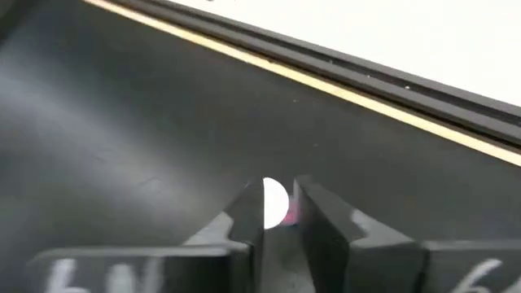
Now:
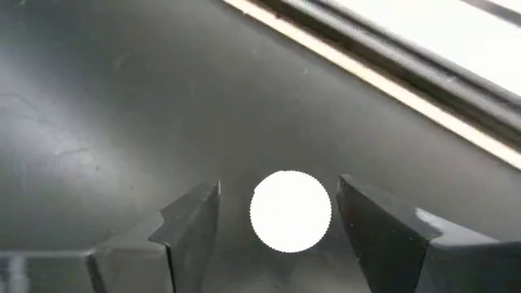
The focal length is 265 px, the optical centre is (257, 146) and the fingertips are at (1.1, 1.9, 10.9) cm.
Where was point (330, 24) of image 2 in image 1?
[308, 61]
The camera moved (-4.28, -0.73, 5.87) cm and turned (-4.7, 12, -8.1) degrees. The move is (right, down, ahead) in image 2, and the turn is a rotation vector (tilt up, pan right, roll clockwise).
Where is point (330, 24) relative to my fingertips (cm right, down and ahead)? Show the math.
In image 1: (308, 61)
Lens distortion: small
Corrected for the turn = (308, 61) rotated by (4.7, -12, 8.1) degrees = (266, 43)
Shift in x = 266 - 330 = -64 px
Pixels from centre = 266 - 257 = 9 px
Depth = (focal length · move right - pixels from centre · move ahead) / shift = (265 · (-4.28) - 9 · 5.87) / (-64) = (-1134.2 - 52.83) / (-64) = -1187.03 / (-64) = 18.5 cm
Right of the camera = (x - centre x) · depth / focal length = (330 - 257) · 18.5 / 265 = 5.1 cm
Down from the camera = (y - centre y) · depth / focal length = (24 - 146) · 18.5 / 265 = -8.5 cm
From the fingertips = (right, down, depth) - fingertips = (5.1, -8.5, 18.5) - (1.1, 1.9, 10.9) = (4.0, -10.4, 7.6) cm
If I closed now, would that point be between the fingertips? no
